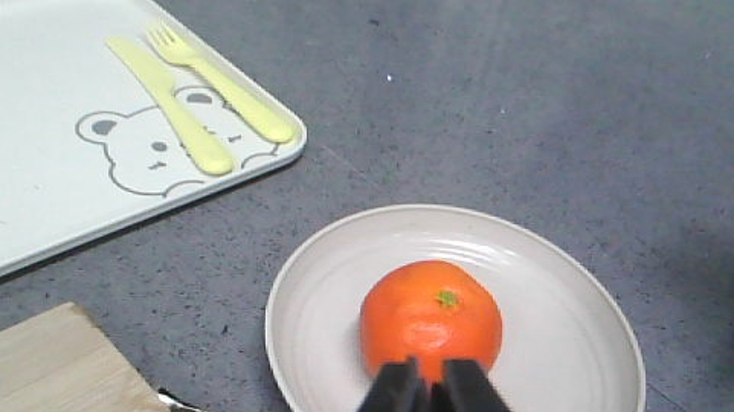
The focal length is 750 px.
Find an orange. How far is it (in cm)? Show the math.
Pixel: (429, 310)
Edge pixels: (360, 321), (501, 321)
Span in pixels = 501 - 360 = 141 px
Real span ≈ 6.9 cm
Distance = focal length * real span / span in pixels = 750 * 6.9 / 141 = 36.7 cm
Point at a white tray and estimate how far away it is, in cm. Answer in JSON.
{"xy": [52, 135], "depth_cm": 47.0}
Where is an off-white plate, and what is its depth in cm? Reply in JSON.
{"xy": [568, 374], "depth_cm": 41.1}
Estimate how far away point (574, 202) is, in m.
0.538
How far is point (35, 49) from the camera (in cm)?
53.5
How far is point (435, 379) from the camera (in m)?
0.357
